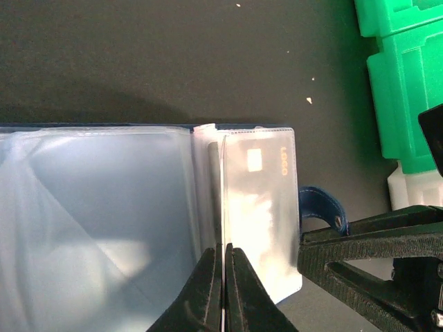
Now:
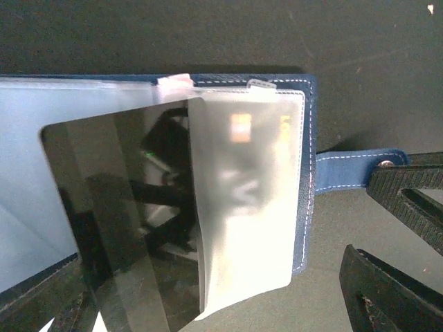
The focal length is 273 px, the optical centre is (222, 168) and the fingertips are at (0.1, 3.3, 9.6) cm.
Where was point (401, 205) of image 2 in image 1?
[330, 279]
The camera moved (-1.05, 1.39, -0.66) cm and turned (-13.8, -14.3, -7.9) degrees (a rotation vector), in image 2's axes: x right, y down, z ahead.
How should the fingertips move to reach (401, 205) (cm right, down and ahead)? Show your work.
Same point in image 1: (330, 279)
Lens distortion: small
With the camera's turn undone = (330, 279) rotated by (13.8, 14.3, 7.9) degrees = (393, 236)
Parallax in y = 236 - 205 = 31 px
Pixels from centre = 236 - 168 = 68 px
Depth = (focal length · move down - pixels from centre · move ahead) / parallax = (273 · 1.39 - 68 · (-0.66)) / 31 = (379.47 - (-44.88)) / 31 = 424.35 / 31 = 13.7 cm
Right of the camera = (x - centre x) · depth / focal length = (401 - 222) · 13.7 / 273 = 9.0 cm
Down from the camera = (y - centre y) · depth / focal length = (205 - 168) · 13.7 / 273 = 1.9 cm
From the fingertips = (right, down, depth) - fingertips = (9.0, 1.9, 13.7) - (0.1, 3.3, 9.6) = (8.9, -1.4, 4.1) cm
Between the fingers? no
